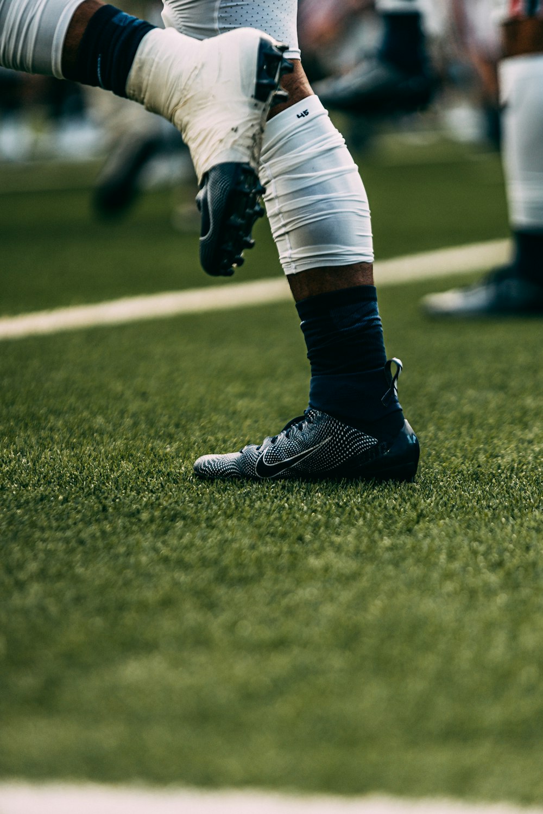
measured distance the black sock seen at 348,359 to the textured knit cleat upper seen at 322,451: 0.13 metres
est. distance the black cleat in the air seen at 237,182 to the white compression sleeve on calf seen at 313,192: 0.18 metres
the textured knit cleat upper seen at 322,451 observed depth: 2.25 metres
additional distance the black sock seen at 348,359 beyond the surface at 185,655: 0.52 metres
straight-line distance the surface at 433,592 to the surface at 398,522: 0.23 metres
